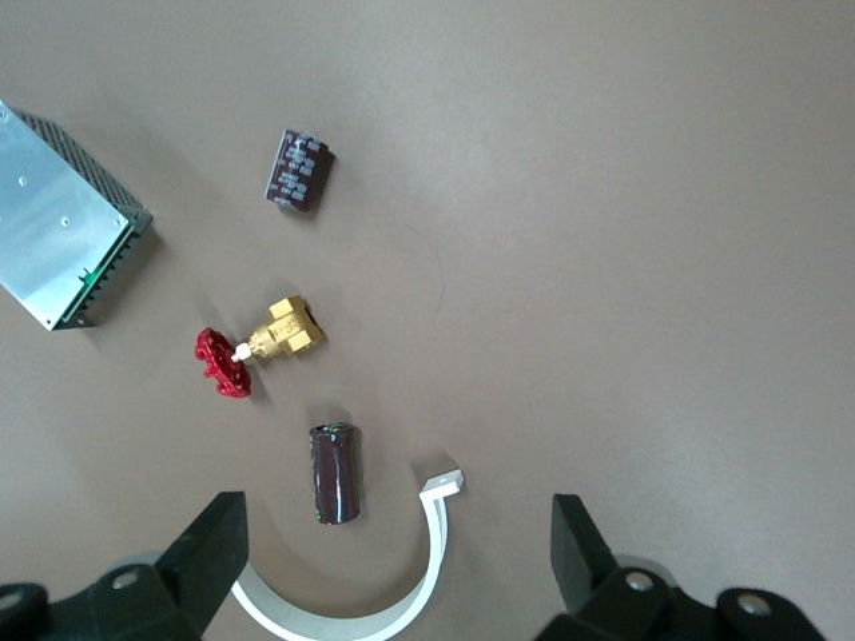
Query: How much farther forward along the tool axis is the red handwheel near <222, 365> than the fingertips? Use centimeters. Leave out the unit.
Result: 17.0
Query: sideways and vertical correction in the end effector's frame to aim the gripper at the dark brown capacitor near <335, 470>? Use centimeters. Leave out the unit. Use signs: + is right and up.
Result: [-5.3, -4.8]
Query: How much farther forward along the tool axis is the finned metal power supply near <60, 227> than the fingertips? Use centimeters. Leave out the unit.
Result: 18.8
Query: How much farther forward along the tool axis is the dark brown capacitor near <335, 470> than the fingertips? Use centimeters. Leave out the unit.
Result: 17.1
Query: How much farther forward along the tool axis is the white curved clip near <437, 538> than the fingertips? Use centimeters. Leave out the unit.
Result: 16.0
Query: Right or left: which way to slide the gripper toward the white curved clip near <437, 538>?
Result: right
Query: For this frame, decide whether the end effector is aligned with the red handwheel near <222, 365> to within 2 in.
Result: no
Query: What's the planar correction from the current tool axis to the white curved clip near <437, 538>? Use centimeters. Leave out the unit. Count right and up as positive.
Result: [1.4, -8.8]
